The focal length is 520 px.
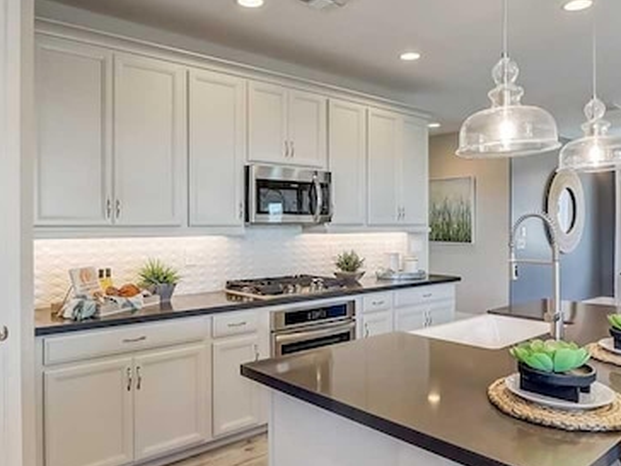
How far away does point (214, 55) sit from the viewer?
3937 mm

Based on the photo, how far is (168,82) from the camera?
3.39 m

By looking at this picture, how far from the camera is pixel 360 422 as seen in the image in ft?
4.80

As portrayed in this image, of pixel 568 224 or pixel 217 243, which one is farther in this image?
pixel 568 224

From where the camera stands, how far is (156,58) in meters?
3.32

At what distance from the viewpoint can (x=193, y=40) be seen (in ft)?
12.5

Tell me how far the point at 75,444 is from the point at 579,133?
25.8ft

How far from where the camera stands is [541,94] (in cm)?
525

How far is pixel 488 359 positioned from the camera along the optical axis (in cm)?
200

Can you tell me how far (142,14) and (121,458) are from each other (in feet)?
8.78

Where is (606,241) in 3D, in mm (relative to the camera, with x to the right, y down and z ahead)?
(5081, 141, 8601)

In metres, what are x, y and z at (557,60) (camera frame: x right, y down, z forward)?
(2.03, -1.42, 4.11)

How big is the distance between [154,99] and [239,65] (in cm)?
70

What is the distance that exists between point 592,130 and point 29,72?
2.82 m

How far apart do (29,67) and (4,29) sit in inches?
8.5

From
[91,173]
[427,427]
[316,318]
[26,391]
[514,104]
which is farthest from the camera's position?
[316,318]

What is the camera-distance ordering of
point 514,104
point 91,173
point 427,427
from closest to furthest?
point 427,427
point 514,104
point 91,173

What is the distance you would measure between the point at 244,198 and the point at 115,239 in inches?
36.0

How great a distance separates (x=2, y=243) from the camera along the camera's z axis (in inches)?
90.2

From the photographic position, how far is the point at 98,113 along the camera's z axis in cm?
310

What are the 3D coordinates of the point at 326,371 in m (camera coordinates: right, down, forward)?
(0.06, 0.50, 1.87)

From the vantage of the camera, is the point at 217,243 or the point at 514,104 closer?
the point at 514,104

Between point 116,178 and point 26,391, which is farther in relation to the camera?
point 116,178
